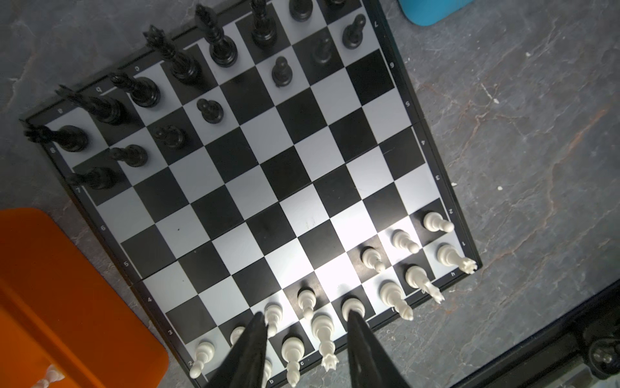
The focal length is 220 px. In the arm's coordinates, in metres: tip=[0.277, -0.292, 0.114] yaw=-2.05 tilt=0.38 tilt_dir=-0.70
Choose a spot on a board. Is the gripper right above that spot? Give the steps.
Board: at (285, 175)
Going straight down, the gripper lands at: (295, 250)
Error right in the image ~ -0.009 m
Error up in the image ~ 0.060 m
Image right, in the arm's axes = (cos(yaw), sin(yaw)) = (cos(-2.05), sin(-2.05)) = (-0.461, -0.887)
Image up, in the arm's axes = (-sin(yaw), cos(yaw)) = (0.887, -0.461)
Move = error right * image right + error up * image up = -0.009 * (-0.461, -0.887) + 0.060 * (0.887, -0.461) = (0.057, -0.020) m
New position = tip + move = (0.277, -0.292) + (0.057, -0.020) = (0.334, -0.312) m
Distance to move = sqrt(0.057**2 + (-0.020)**2) = 0.060 m
Lined up (within 0.02 m)? 0.060 >= 0.02, so no
